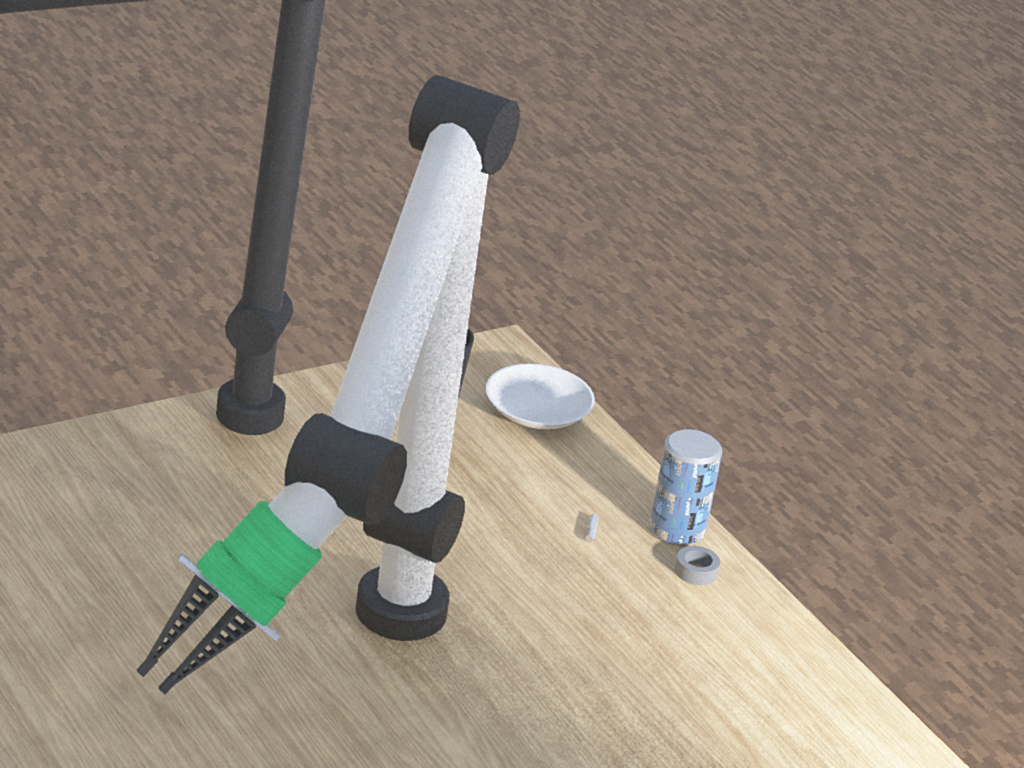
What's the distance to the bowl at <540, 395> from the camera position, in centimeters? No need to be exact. ~346cm.
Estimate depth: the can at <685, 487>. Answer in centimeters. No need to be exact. ~319cm.
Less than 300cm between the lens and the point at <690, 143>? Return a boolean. False
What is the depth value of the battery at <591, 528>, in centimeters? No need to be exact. ~322cm.
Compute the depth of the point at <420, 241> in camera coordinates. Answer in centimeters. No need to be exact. ~261cm.
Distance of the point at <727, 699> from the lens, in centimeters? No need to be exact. ~301cm.
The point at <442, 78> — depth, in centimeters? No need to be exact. ~272cm.
